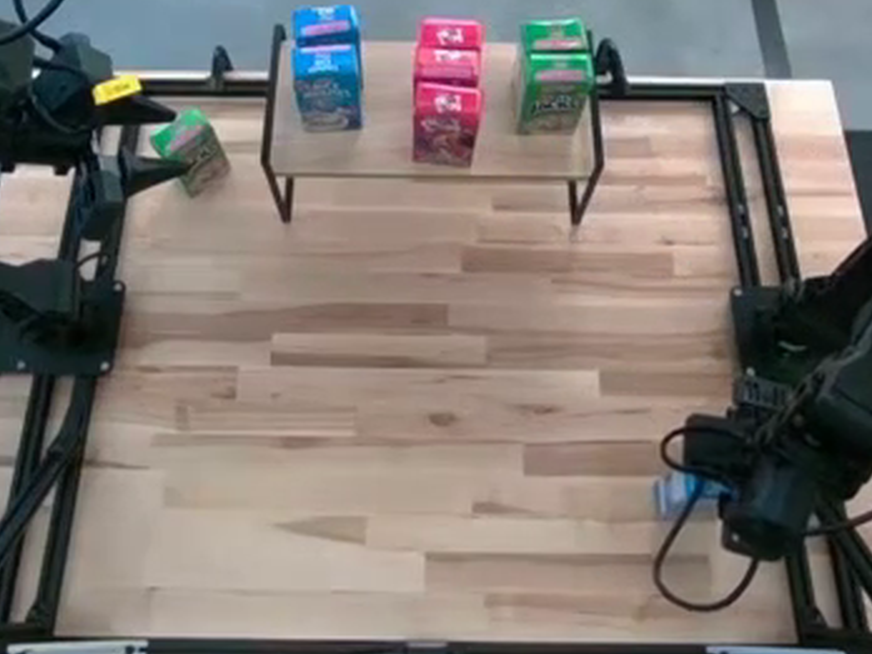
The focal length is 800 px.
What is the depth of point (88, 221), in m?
0.61
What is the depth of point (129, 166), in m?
0.63
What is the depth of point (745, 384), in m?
0.84
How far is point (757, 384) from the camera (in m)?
0.84
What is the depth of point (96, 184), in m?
0.60
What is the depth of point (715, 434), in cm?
78.4
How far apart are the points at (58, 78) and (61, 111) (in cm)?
2.6
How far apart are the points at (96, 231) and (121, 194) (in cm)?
3.9
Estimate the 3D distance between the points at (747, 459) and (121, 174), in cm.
62.3
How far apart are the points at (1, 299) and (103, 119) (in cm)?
30.2
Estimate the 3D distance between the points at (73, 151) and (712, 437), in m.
0.64
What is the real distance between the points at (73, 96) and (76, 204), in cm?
8.8
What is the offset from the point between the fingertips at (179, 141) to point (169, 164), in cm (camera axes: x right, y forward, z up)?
0.1, -3.4, -2.2
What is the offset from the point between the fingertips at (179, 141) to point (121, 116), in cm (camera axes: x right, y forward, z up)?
-4.8, -0.8, 2.1
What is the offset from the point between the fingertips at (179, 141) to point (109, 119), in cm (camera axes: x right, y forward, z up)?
-5.9, -1.0, 1.9
